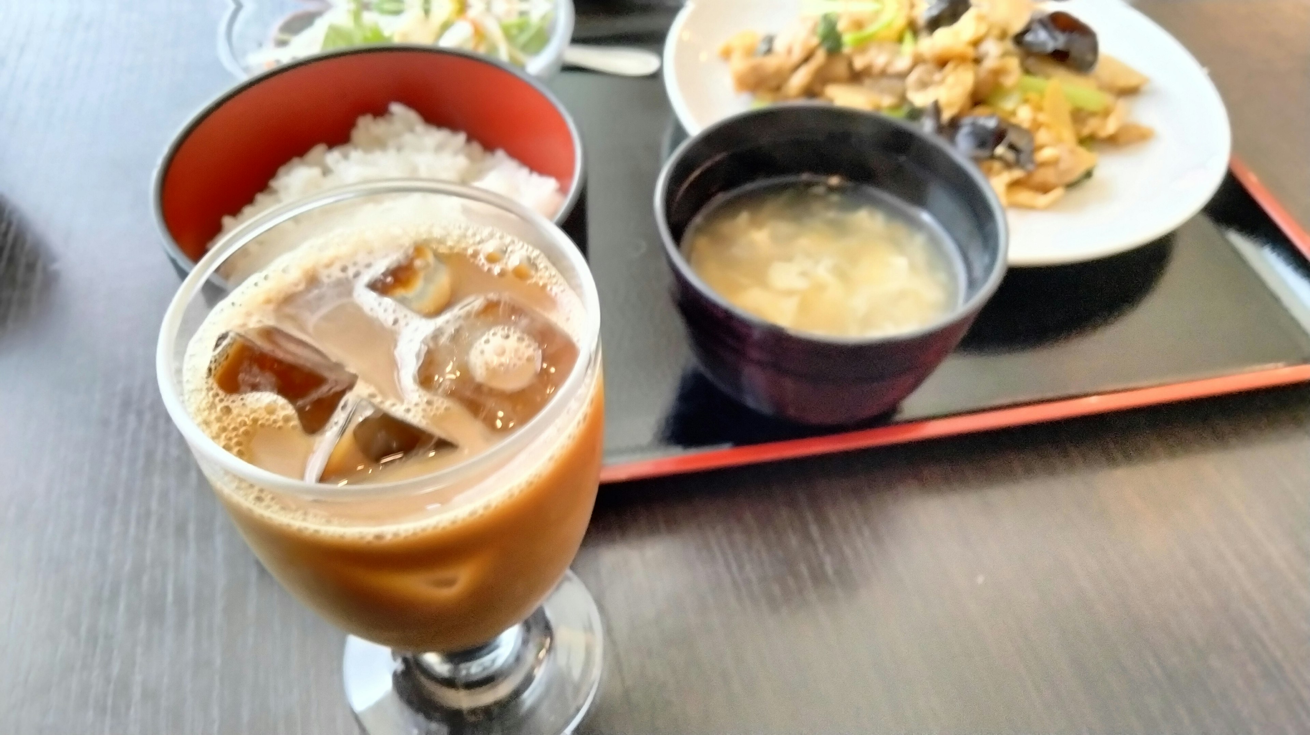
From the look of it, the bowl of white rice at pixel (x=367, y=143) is 340 mm from the camera.
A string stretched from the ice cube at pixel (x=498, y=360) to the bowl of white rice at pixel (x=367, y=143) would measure 153 mm.
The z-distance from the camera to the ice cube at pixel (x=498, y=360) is 213 mm.
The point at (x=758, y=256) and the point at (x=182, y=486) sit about 158 mm from each other.
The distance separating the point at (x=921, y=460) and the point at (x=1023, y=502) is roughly 26 mm.
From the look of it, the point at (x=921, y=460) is 293 mm from the camera.
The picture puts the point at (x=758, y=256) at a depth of 316 mm.
